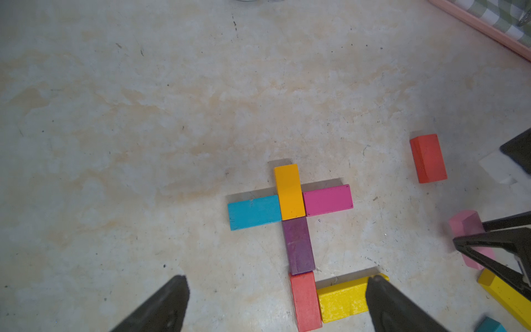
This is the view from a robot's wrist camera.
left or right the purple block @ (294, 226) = right
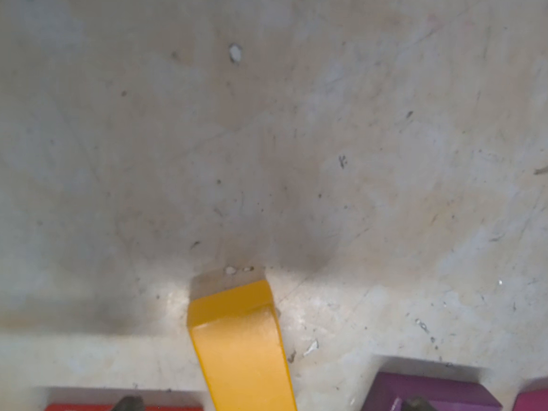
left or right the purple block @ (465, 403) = right
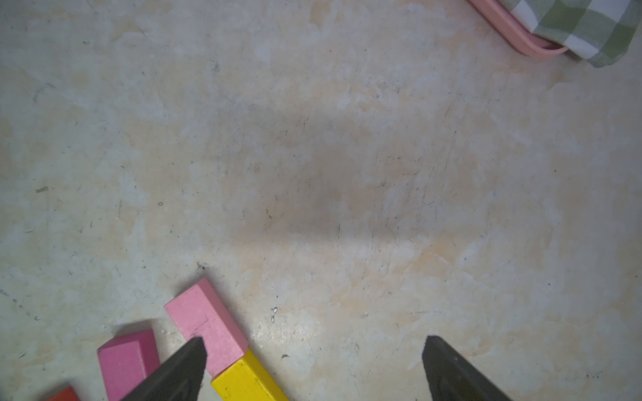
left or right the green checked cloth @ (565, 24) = right
